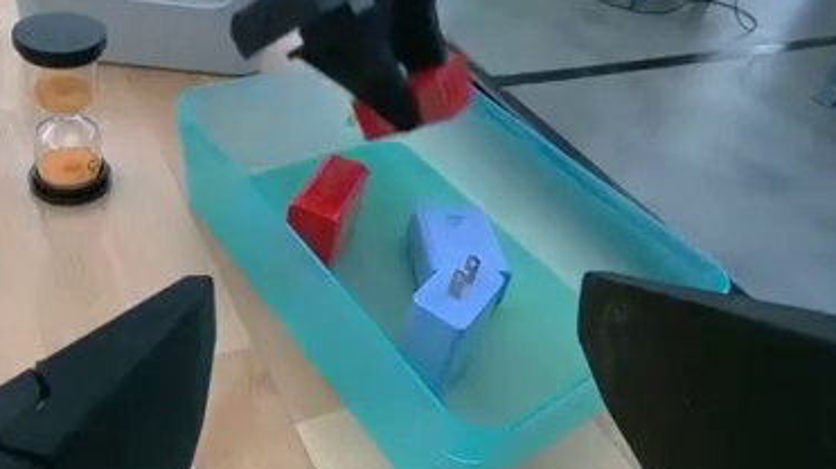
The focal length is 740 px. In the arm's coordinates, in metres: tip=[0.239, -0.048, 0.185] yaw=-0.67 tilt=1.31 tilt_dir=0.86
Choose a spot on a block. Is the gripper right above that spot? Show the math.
Block: at (447, 91)
Spot straight below the gripper: below the picture
Offset right in the picture: about 0.067 m
Offset up in the picture: about 0.286 m
Picture right, in the arm's axes = (cos(yaw), sin(yaw)) = (cos(-0.67), sin(-0.67)) = (0.784, -0.621)
Picture up, in the arm's axes = (-sin(yaw), cos(yaw)) = (0.621, 0.784)
Move = offset right * picture right + offset up * picture up = 0.067 * (0.784, -0.621) + 0.286 * (0.621, 0.784) = (0.230, 0.183) m
Target = tip + move = (0.239, -0.048) + (0.230, 0.183) = (0.469, 0.135) m
Length of the move = sqrt(0.230^2 + 0.183^2) = 0.294 m
Lined up (within 0.02 m)? 0.294 >= 0.02, so no
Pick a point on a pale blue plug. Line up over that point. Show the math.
Pale blue plug: at (454, 289)
Spot straight below the gripper: below the picture
Offset right in the picture: about 0.064 m
Offset up in the picture: about 0.164 m
Picture right, in the arm's axes = (cos(yaw), sin(yaw)) = (cos(-0.67), sin(-0.67)) = (0.784, -0.621)
Picture up, in the arm's axes = (-sin(yaw), cos(yaw)) = (0.621, 0.784)
Move = offset right * picture right + offset up * picture up = 0.064 * (0.784, -0.621) + 0.164 * (0.621, 0.784) = (0.152, 0.089) m
Target = tip + move = (0.239, -0.048) + (0.152, 0.089) = (0.391, 0.041) m
Length of the move = sqrt(0.152^2 + 0.089^2) = 0.176 m
Lined up before the move (within 0.02 m)? 0.176 >= 0.02, so no
